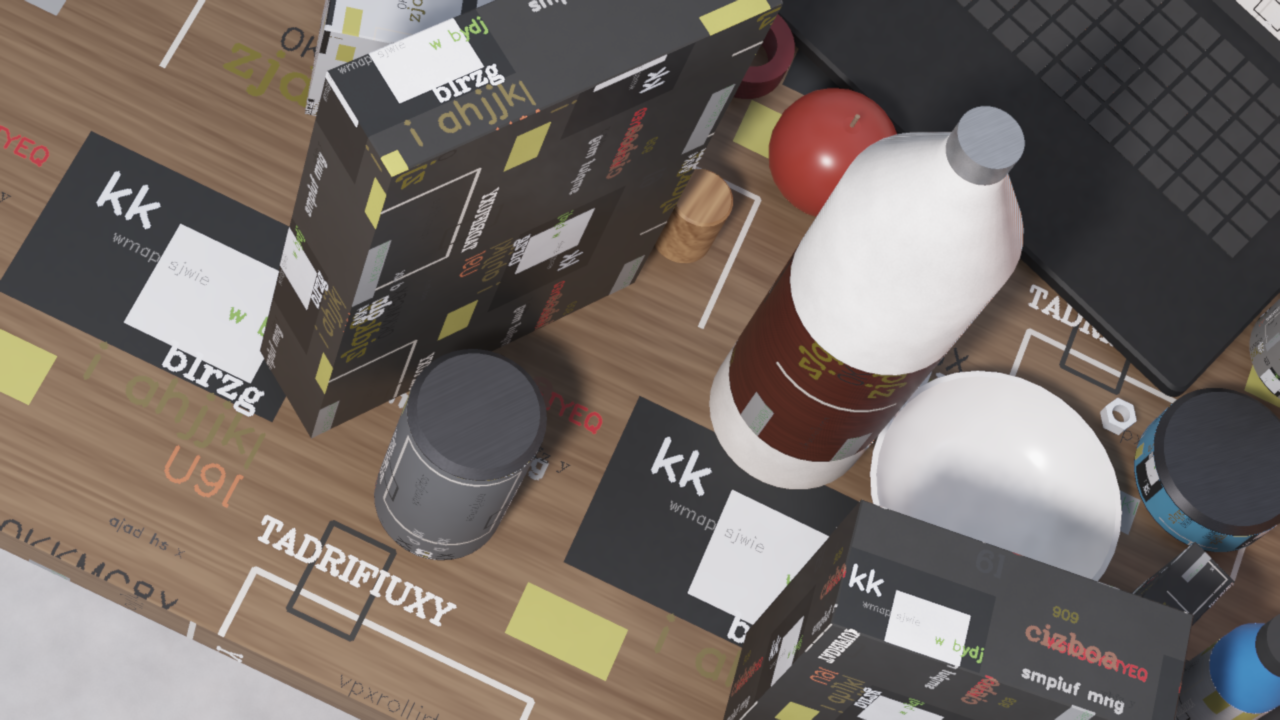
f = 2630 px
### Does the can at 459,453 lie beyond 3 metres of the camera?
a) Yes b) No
b) No

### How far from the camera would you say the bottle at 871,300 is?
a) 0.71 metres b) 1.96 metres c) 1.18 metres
c) 1.18 metres

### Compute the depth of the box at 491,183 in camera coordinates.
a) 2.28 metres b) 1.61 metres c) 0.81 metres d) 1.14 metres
d) 1.14 metres

